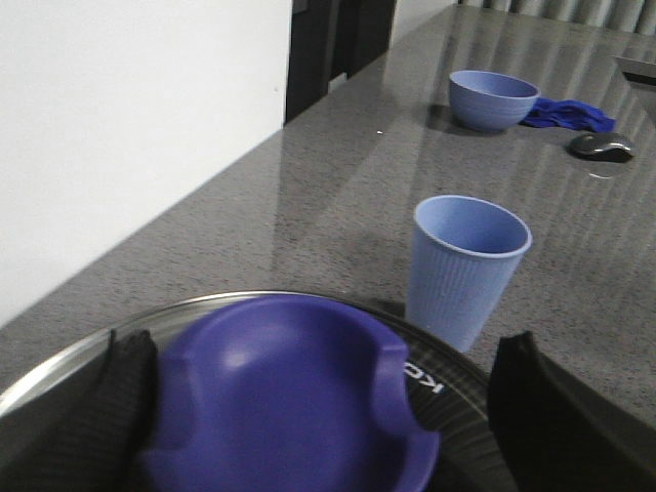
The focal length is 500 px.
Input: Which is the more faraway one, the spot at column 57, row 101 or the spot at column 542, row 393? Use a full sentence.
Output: Of the spot at column 57, row 101 and the spot at column 542, row 393, the more distant from the viewpoint is the spot at column 57, row 101.
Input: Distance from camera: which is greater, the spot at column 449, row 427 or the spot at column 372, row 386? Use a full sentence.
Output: From the camera's viewpoint, the farther of the spot at column 449, row 427 and the spot at column 372, row 386 is the spot at column 449, row 427.
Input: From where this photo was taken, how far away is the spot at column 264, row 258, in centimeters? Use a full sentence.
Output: The spot at column 264, row 258 is at a depth of 48.0 centimeters.
